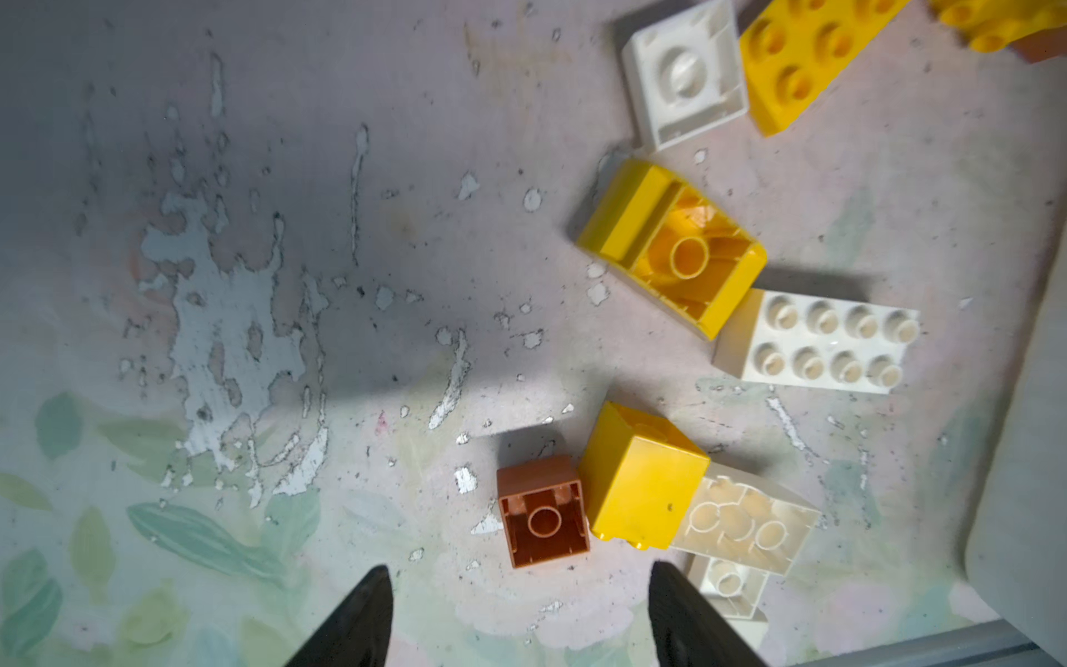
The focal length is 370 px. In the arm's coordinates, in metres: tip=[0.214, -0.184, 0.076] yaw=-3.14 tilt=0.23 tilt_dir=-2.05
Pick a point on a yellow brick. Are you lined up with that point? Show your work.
Yellow brick: at (641, 477)
Where the gripper would land: (500, 444)
Offset right in the picture ≈ 0.048 m
Offset up in the picture ≈ 0.001 m
Picture right, in the arm's axes = (cos(yaw), sin(yaw)) = (cos(-3.14), sin(-3.14)) = (-1.000, -0.002)
Picture up, in the arm's axes = (-sin(yaw), cos(yaw)) = (0.002, -1.000)
Move = offset right × picture right + offset up × picture up = 0.048 × (-1.000, -0.002) + 0.001 × (0.002, -1.000) = (-0.048, -0.001) m
Goal = tip + move = (0.214, -0.184) + (-0.048, -0.001) = (0.166, -0.185) m
Length of the move = √((-0.048)² + (-0.001)²) = 0.048 m
Lined up (within 0.02 m)? 0.048 ≥ 0.02, so no
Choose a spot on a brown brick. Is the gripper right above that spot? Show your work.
Brown brick: at (542, 512)
Where the gripper would land: (500, 444)
Offset right in the picture ≈ 0.016 m
Offset up in the picture ≈ -0.022 m
Picture right, in the arm's axes = (cos(yaw), sin(yaw)) = (cos(-3.14), sin(-3.14)) = (-1.000, -0.002)
Picture up, in the arm's axes = (-sin(yaw), cos(yaw)) = (0.002, -1.000)
Move = offset right × picture right + offset up × picture up = 0.016 × (-1.000, -0.002) + (-0.022) × (0.002, -1.000) = (-0.016, 0.022) m
Goal = tip + move = (0.214, -0.184) + (-0.016, 0.022) = (0.198, -0.162) m
Length of the move = √((-0.016)² + 0.022²) = 0.027 m
Lined up (within 0.02 m)? 0.027 ≥ 0.02, so no
